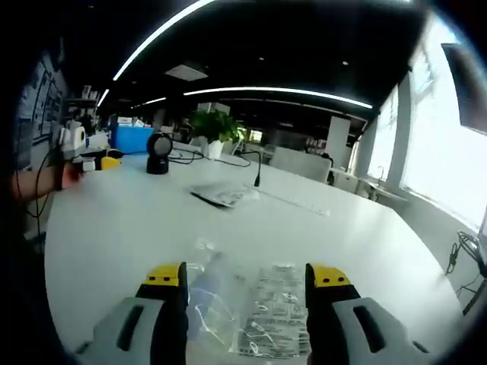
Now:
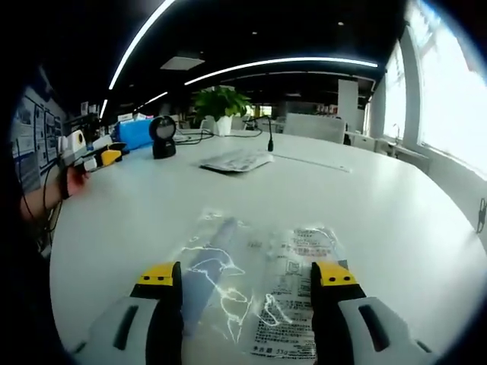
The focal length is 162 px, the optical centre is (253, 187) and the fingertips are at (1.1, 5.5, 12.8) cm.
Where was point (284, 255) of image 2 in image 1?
[264, 287]
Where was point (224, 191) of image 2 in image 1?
[212, 222]
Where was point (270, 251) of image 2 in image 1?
[252, 283]
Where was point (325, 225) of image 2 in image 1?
[301, 263]
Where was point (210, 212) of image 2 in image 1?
[202, 242]
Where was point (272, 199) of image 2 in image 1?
[254, 238]
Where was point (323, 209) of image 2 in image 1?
[298, 250]
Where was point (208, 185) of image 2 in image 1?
[197, 213]
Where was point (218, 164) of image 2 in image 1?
[208, 195]
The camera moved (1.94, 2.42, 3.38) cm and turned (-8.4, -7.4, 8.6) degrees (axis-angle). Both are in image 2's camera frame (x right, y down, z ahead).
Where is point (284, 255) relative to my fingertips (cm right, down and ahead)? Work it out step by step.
In image 1: (264, 287)
Lens distortion: too large to triangulate
Estimated depth ≈ 13.4 cm
Right of the camera ≈ 2.9 cm
Down from the camera ≈ 6.1 cm
From the fingertips = (right, down, depth) − fingertips = (2.9, 6.1, 13.4) − (1.1, 5.5, 12.8) = (1.8, 0.6, 0.6) cm
Would closing now pinch that exact spot? maybe
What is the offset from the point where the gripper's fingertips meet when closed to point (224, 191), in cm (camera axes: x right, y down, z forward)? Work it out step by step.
In image 1: (212, 222)
Lens distortion: too large to triangulate
Estimated depth ≈ 25.4 cm
Right of the camera = (x − centre x) × depth / focal length = (224 − 253) × 25.4 / 162 = -4.5 cm
Down from the camera = (y − centre y) × depth / focal length = (191 − 187) × 25.4 / 162 = 0.6 cm
From the fingertips = (right, down, depth) − fingertips = (-4.5, 0.6, 25.4) − (1.1, 5.5, 12.8) = (-5.6, -4.9, 12.6) cm
Would closing now pinch that exact spot? no
